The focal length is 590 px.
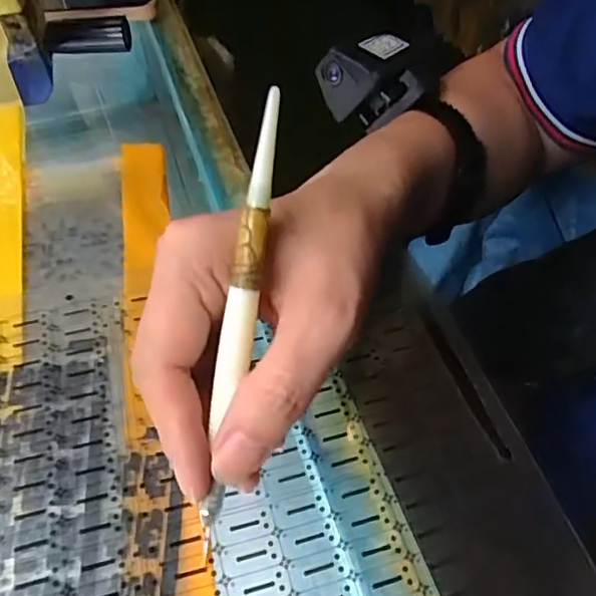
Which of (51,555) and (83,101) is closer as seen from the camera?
(51,555)

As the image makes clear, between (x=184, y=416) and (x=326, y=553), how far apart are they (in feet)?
0.224

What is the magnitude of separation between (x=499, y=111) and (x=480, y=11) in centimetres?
121.7

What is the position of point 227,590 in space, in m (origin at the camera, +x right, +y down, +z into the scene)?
(-0.023, 0.093, 0.187)

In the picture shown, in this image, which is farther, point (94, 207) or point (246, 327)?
point (94, 207)

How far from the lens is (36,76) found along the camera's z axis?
328mm

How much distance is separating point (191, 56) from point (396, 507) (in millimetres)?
306

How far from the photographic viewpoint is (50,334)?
237 mm

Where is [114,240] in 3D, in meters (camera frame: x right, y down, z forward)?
(-0.085, -0.027, 0.273)

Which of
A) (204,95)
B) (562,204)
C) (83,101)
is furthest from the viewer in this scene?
(83,101)

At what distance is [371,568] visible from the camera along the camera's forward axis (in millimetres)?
193

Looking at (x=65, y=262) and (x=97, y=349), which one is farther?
(x=65, y=262)

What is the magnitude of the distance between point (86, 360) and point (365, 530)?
123mm

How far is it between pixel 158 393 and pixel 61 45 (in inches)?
11.15

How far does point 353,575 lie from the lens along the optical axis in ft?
0.629

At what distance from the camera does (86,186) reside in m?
0.297

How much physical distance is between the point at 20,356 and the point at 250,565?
0.121 meters

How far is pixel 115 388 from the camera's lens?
226mm

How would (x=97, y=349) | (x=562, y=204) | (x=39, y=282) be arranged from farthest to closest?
(x=562, y=204) → (x=39, y=282) → (x=97, y=349)

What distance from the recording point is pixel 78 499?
199 millimetres

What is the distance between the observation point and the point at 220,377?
18.6 cm

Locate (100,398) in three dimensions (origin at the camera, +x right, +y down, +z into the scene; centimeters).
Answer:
(-7.4, 3.8, 22.1)

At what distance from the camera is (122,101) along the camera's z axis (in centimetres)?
59.8
